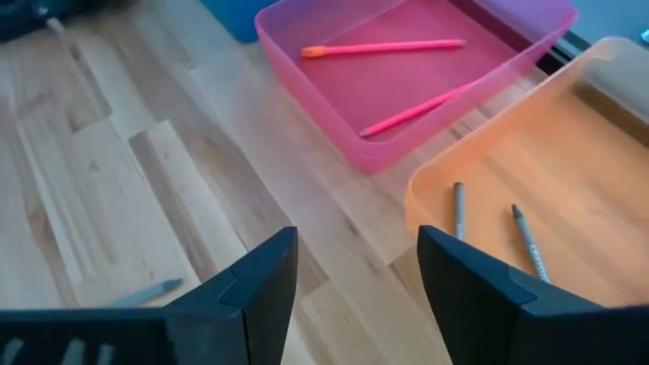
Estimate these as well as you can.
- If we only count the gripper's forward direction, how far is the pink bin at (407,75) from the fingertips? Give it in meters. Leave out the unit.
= 0.286
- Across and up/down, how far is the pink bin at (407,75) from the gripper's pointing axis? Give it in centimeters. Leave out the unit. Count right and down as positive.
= [7.3, -4.0]
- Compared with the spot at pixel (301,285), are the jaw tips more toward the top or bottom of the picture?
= top
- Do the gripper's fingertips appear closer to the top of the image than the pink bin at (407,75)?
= no
